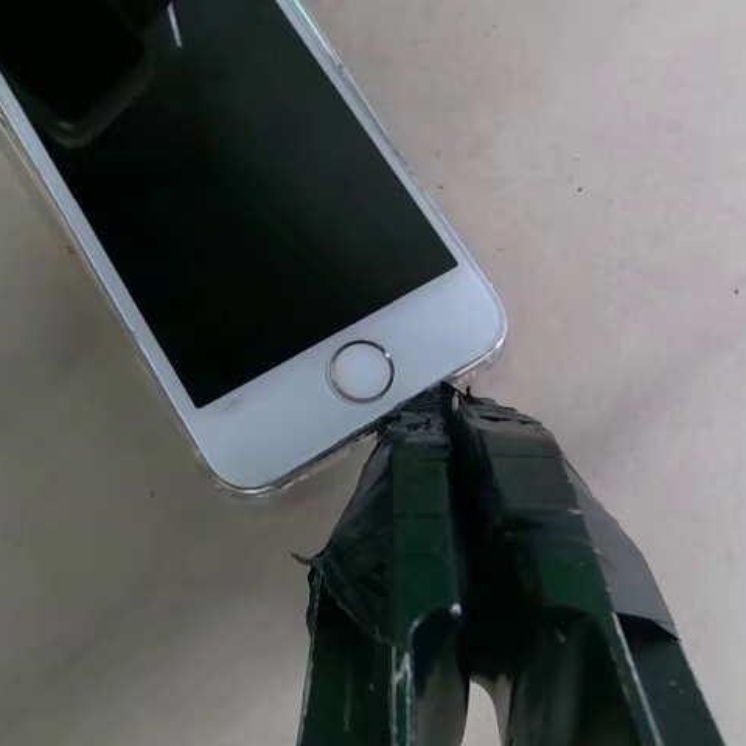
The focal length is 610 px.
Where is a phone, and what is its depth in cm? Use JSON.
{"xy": [294, 291], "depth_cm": 10.2}
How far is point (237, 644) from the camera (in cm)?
9.5
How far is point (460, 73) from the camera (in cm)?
12.9
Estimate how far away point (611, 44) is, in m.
0.138
